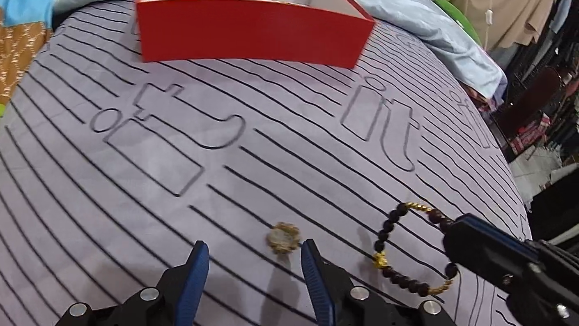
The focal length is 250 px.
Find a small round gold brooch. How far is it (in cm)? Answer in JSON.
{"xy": [283, 238], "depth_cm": 14.6}
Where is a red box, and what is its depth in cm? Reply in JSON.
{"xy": [249, 23], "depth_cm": 19.2}
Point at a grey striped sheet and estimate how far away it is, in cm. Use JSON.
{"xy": [171, 167], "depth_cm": 16.2}
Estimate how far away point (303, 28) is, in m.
0.201
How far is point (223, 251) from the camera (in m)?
0.143
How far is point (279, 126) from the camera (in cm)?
19.1
